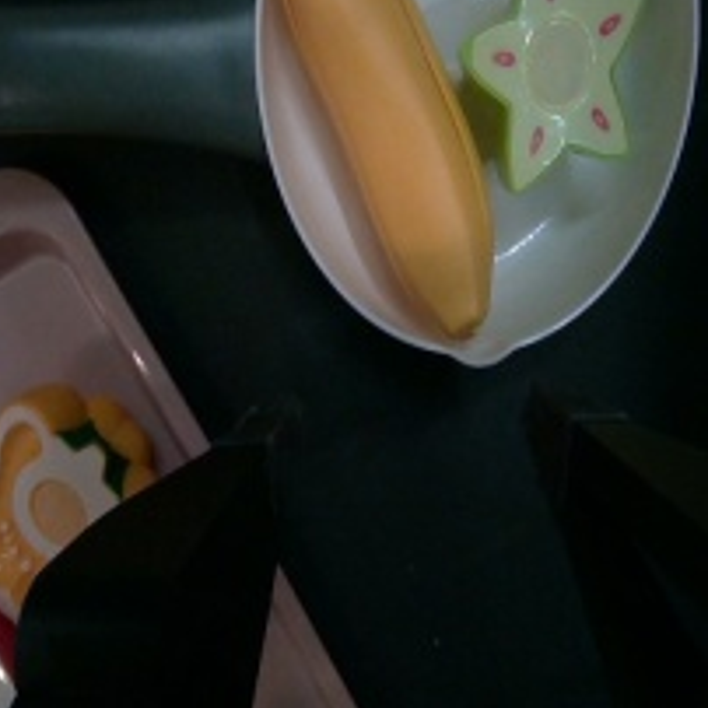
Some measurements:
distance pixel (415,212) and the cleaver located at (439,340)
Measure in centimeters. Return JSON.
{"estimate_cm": null}
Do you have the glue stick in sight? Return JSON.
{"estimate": false}
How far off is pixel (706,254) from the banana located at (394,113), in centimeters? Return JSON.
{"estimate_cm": 13.0}
